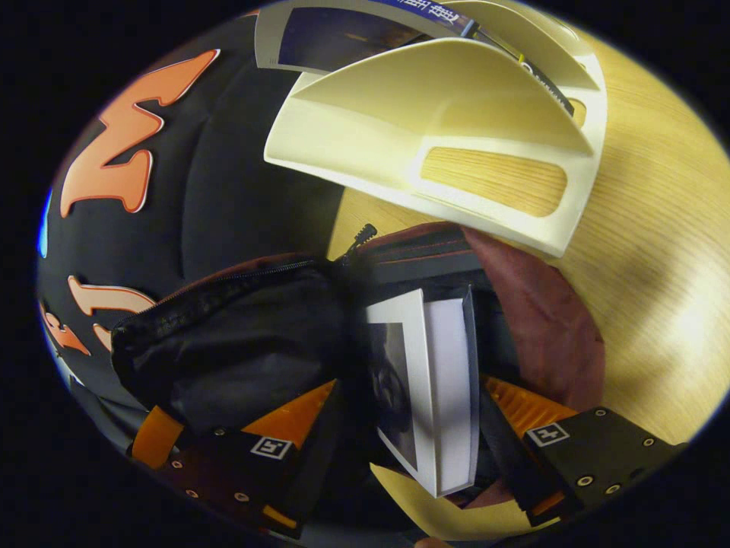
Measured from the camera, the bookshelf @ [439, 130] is 22 centimetres away.
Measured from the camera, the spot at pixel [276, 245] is 47 centimetres away.
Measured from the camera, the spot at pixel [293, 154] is 21 centimetres away.
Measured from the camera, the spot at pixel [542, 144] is 13 centimetres away.
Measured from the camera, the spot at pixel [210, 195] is 35 centimetres away.
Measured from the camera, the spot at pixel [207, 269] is 41 centimetres away.
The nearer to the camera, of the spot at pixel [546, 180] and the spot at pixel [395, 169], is the spot at pixel [546, 180].
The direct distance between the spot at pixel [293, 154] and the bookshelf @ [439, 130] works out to 16 centimetres.
